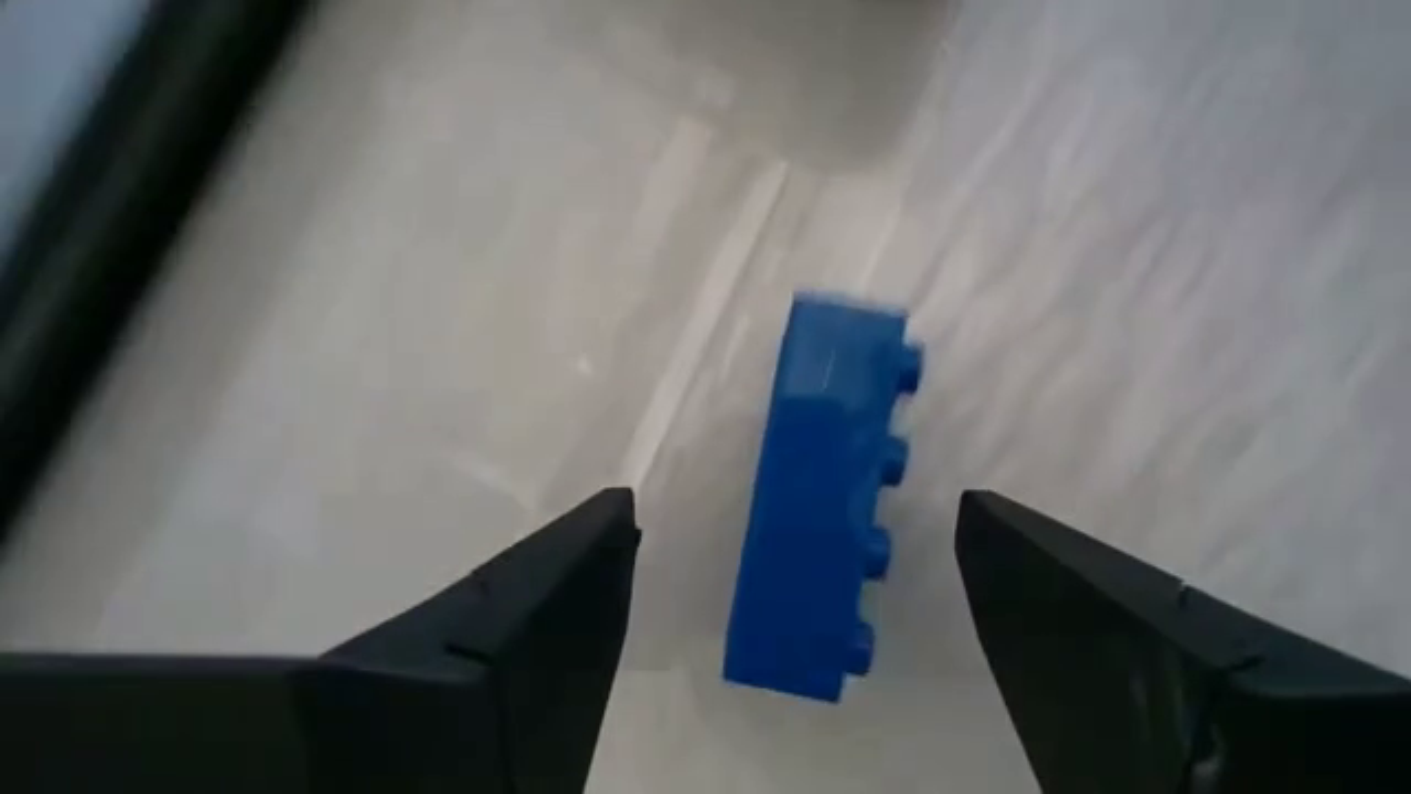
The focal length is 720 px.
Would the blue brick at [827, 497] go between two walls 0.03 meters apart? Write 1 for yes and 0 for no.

1

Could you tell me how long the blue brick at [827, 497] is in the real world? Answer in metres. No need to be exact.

0.06

